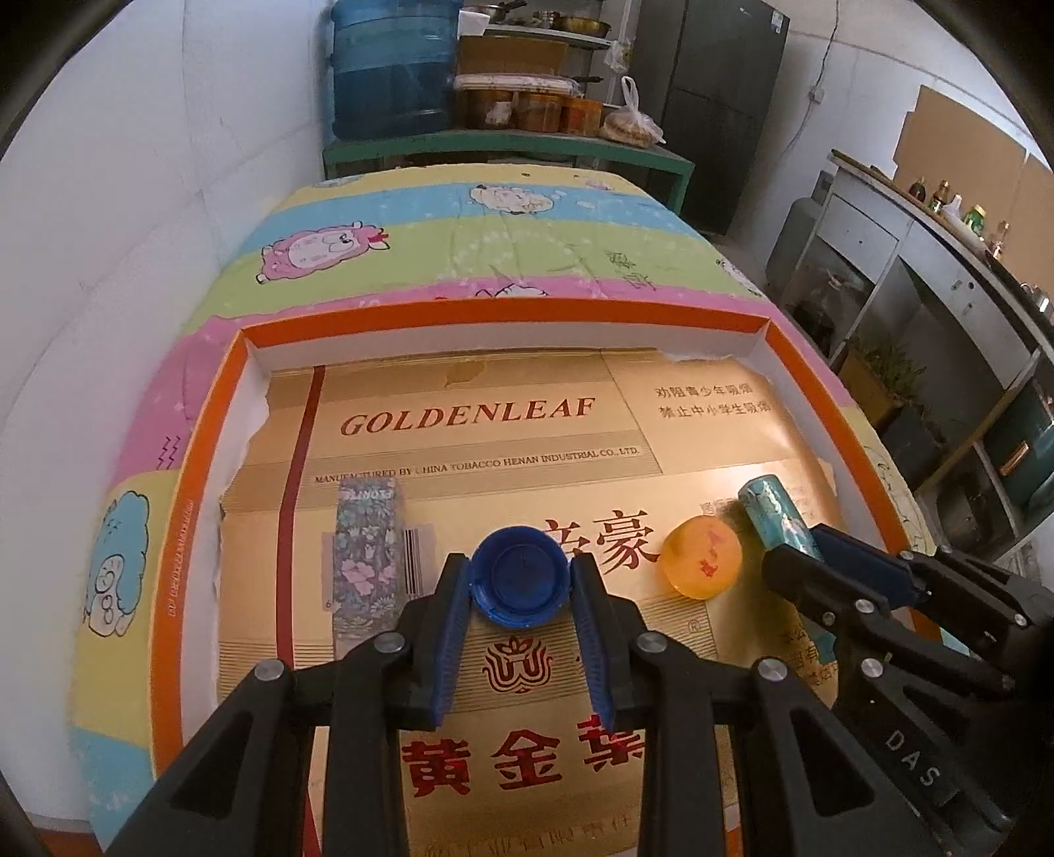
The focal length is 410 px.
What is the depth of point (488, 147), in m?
0.627
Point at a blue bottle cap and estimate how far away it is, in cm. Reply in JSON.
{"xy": [518, 569], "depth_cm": 11.9}
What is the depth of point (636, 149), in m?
0.669
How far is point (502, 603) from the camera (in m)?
0.116
